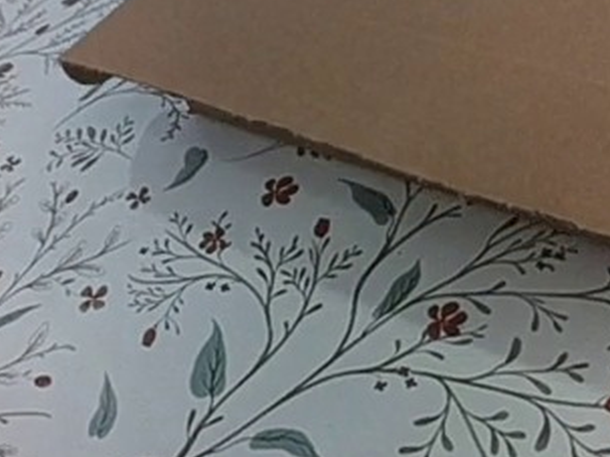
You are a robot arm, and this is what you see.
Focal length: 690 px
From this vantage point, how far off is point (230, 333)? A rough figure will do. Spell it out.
Two hundred sixty-two millimetres
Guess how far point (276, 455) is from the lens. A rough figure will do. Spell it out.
Two hundred twenty-eight millimetres
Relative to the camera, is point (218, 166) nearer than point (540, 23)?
No
